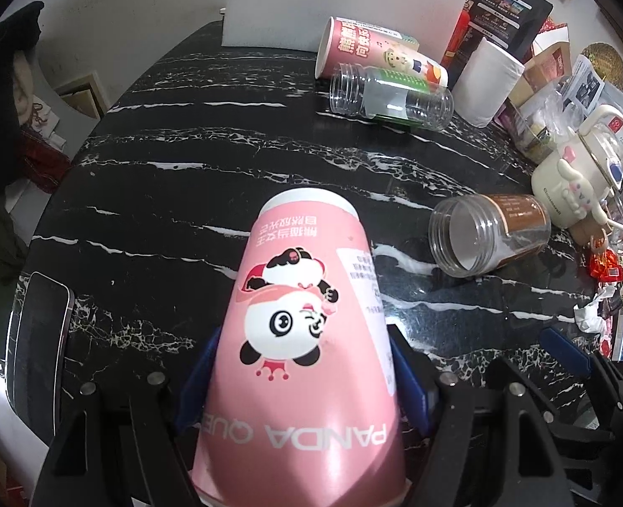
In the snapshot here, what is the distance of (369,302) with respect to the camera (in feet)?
0.32

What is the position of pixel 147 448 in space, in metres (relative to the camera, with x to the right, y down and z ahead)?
(-0.040, 0.049, 0.040)

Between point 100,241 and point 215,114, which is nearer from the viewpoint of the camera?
point 100,241

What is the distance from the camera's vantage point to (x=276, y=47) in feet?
1.03

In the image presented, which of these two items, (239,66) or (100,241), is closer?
(100,241)

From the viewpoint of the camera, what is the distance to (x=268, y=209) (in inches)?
5.25

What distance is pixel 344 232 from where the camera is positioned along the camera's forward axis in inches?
4.69

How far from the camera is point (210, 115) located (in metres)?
0.23

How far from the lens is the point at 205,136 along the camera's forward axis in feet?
0.70

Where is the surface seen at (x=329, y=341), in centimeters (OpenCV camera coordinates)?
(0.6, 2.9, 8.0)

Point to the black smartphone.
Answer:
[36,346]

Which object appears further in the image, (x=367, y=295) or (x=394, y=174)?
(x=394, y=174)

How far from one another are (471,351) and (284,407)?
0.555 feet

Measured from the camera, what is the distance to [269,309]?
8.9 centimetres

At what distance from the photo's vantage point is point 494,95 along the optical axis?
0.794ft

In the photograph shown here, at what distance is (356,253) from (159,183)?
177mm

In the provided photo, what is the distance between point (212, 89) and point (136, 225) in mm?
194

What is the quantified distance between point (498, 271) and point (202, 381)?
249mm
